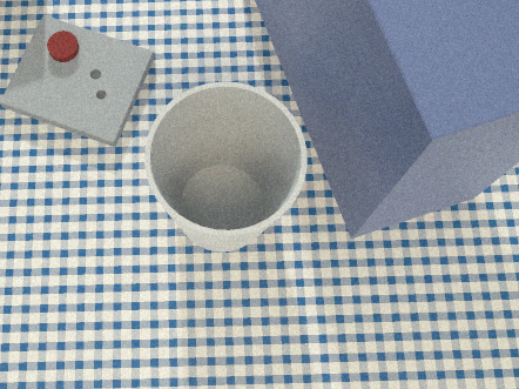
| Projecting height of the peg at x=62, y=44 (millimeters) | 6 mm |
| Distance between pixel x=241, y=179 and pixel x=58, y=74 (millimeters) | 143 mm |
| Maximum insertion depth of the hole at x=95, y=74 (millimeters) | 6 mm |
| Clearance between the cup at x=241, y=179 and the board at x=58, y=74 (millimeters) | 50 mm |
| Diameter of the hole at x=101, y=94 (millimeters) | 7 mm |
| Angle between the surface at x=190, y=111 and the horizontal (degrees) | 82 degrees |
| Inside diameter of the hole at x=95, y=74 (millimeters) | 7 mm |
